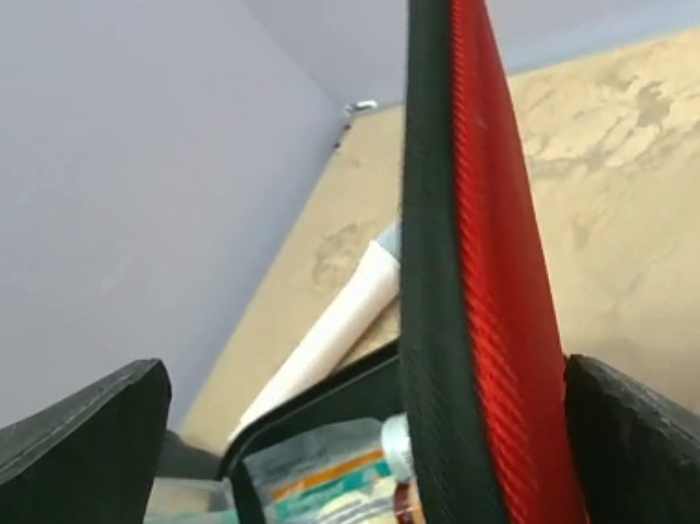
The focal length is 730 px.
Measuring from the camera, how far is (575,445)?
135 mm

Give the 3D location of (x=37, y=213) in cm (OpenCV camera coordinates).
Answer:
(-29.9, -4.7, 70.3)

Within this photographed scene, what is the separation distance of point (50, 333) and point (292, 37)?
431mm

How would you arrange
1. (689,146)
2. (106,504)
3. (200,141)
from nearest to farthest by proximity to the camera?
(106,504)
(689,146)
(200,141)

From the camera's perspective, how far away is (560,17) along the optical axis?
2.113ft

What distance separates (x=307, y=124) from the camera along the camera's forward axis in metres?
0.901

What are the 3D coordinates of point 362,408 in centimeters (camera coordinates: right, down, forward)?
(0.8, 9.3, 45.9)

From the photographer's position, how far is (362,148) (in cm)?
81.1

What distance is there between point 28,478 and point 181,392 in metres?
0.722

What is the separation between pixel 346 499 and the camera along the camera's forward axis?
457 mm

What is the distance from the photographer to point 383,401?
0.455 meters

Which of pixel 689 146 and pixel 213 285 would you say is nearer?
pixel 689 146

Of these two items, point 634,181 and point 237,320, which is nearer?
point 634,181

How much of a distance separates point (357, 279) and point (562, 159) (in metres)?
0.185

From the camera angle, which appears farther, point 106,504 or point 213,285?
point 213,285

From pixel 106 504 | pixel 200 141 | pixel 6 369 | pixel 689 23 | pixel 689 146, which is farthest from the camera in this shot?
pixel 200 141

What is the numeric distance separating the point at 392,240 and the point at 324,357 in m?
0.108

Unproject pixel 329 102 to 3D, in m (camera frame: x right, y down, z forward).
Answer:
(-0.025, -0.200, 0.922)

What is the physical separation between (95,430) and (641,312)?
1.252 feet

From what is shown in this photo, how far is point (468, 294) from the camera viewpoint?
0.087 meters

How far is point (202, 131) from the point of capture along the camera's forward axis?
814mm

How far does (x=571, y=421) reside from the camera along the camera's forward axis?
5.43 inches

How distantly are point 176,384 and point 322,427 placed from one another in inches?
14.06
